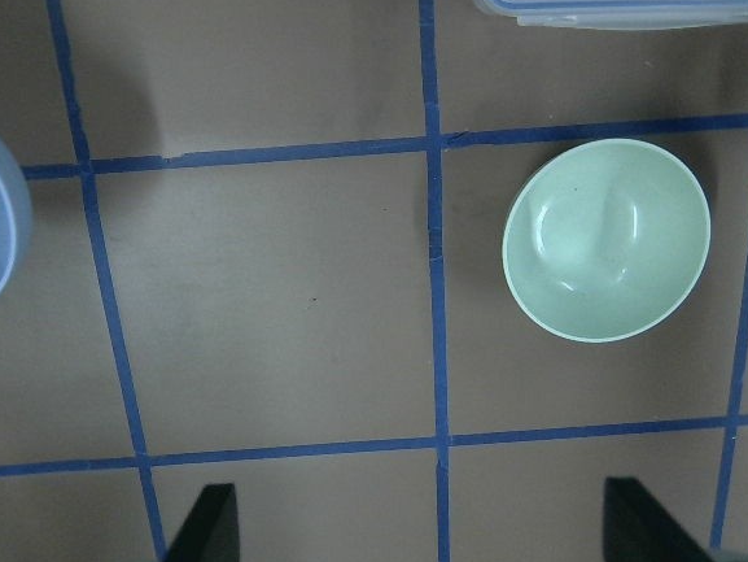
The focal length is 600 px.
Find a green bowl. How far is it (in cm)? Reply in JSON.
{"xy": [607, 238], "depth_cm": 44.0}
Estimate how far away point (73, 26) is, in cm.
39.6
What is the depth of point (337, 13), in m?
0.397
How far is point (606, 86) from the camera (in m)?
0.413
